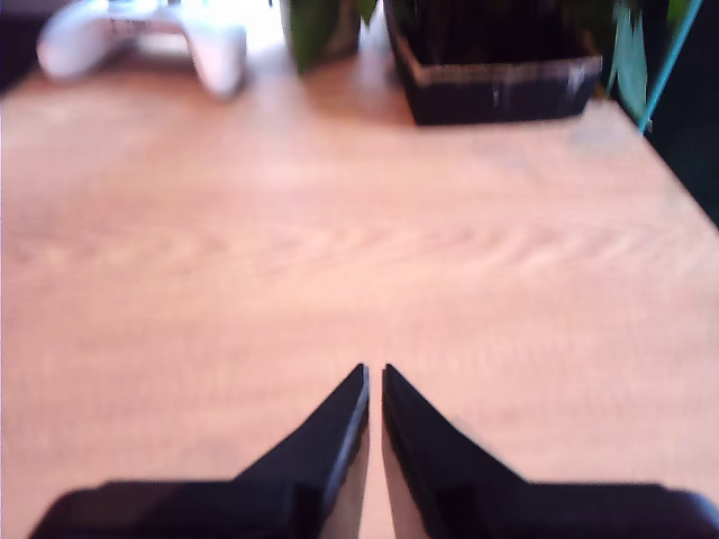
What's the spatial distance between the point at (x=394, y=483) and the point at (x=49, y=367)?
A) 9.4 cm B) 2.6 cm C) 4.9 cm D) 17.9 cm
D
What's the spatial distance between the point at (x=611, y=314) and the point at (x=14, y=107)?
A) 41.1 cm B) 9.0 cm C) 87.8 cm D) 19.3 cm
A
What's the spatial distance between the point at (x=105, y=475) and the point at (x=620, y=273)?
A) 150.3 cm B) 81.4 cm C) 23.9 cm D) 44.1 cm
C
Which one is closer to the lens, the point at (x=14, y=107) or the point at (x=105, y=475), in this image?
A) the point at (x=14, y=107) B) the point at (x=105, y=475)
B
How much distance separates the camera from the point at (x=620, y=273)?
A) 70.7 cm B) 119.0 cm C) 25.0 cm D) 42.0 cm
C
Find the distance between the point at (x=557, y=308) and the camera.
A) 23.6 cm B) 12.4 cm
A
